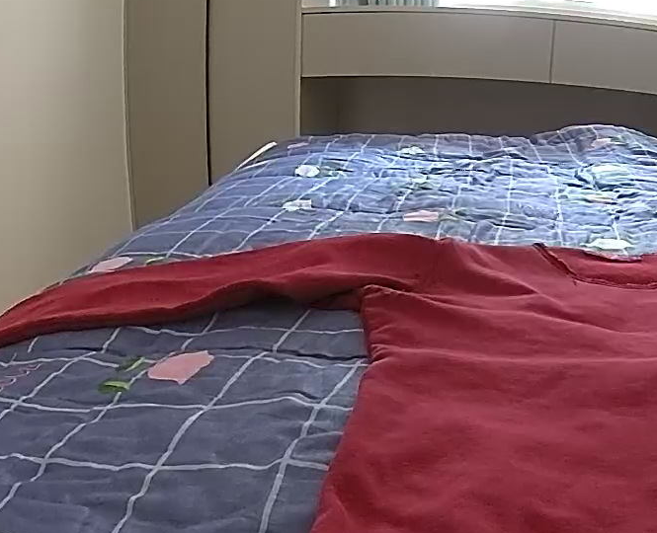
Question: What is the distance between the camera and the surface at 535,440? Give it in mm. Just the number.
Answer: 346

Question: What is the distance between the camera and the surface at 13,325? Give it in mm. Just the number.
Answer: 560

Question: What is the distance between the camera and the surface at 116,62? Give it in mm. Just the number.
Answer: 2096

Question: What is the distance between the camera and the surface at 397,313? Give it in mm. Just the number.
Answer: 514

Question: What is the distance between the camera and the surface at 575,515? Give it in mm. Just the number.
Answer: 285

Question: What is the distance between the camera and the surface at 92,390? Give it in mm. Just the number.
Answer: 450

